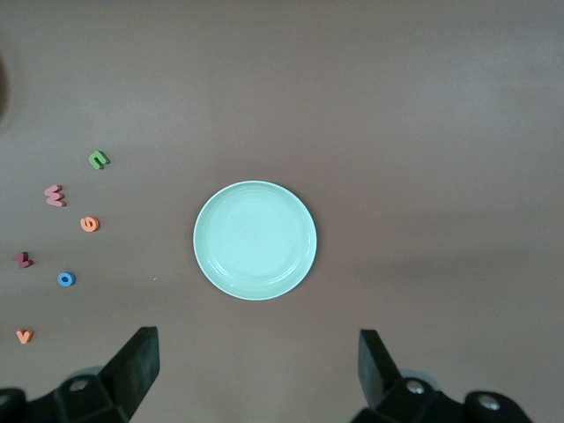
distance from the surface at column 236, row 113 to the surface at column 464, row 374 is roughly 60.5 cm
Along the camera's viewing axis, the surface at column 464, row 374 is 60.7 cm out.
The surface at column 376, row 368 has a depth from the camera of 11.9 cm.
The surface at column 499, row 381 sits 60.8 cm from the camera.
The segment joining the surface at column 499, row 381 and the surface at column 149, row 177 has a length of 70.9 cm.
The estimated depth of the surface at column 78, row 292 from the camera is 59.6 cm.
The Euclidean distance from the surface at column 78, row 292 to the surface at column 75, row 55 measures 39.2 cm.
